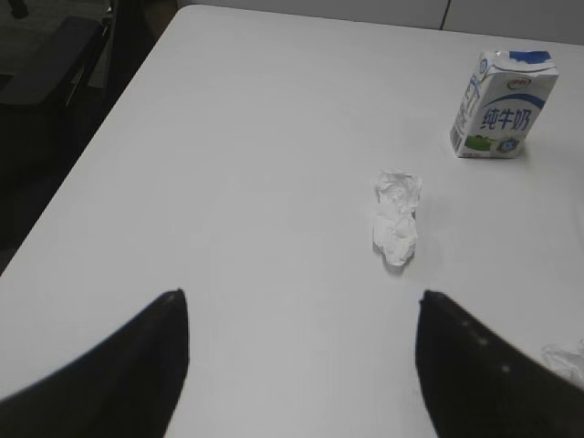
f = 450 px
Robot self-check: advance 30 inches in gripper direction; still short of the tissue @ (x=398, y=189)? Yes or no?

no

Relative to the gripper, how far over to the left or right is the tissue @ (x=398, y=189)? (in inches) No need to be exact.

4 inches to the right

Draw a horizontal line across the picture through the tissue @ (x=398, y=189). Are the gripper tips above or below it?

below

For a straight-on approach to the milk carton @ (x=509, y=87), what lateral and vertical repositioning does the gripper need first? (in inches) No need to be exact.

8 inches to the right and 1 inch up

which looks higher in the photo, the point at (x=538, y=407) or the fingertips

the fingertips

